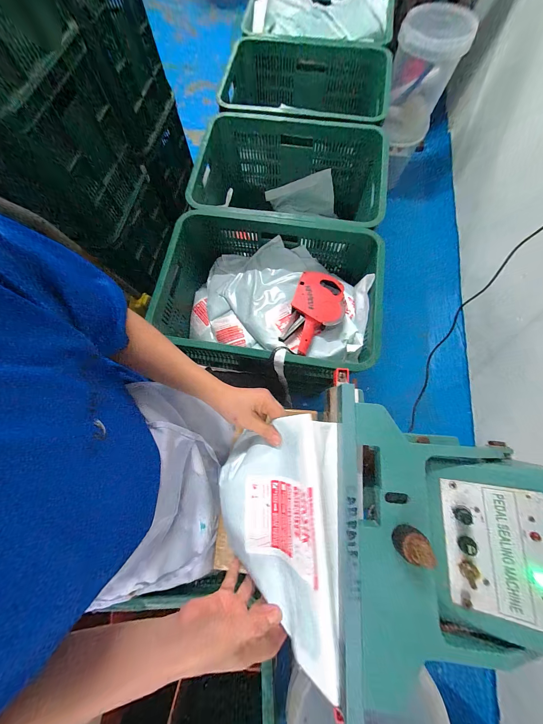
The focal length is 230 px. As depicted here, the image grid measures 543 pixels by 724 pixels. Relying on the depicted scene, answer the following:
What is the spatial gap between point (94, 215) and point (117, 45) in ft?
1.37

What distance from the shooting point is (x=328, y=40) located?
74.4 centimetres

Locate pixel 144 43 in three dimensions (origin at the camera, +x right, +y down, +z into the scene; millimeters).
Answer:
(-376, -942, 694)

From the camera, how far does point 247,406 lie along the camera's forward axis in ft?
1.13

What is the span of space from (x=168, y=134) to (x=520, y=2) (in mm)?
1529

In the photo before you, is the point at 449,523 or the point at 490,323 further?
the point at 490,323

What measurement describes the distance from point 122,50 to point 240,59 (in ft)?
1.17

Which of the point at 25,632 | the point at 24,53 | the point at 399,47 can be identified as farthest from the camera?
the point at 399,47

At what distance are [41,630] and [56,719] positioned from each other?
7.2 centimetres

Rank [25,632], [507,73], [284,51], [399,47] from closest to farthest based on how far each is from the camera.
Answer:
[25,632], [284,51], [399,47], [507,73]

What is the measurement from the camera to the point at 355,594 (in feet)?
0.87

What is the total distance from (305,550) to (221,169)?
108.8cm

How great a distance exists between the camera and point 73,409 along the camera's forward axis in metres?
0.32

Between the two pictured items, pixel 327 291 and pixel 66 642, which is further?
pixel 327 291

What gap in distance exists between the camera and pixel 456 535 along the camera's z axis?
28.1cm

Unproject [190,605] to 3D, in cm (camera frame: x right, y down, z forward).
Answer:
(-9.7, 29.1, 28.0)

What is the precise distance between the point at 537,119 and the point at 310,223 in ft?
3.58

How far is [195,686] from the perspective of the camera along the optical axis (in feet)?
1.81

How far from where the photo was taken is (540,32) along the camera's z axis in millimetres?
887

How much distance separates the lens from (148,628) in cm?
26.2

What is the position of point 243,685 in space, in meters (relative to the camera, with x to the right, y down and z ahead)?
(-0.065, 0.752, 0.546)

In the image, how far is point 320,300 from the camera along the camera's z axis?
0.60m

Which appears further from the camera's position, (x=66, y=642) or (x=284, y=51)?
(x=284, y=51)
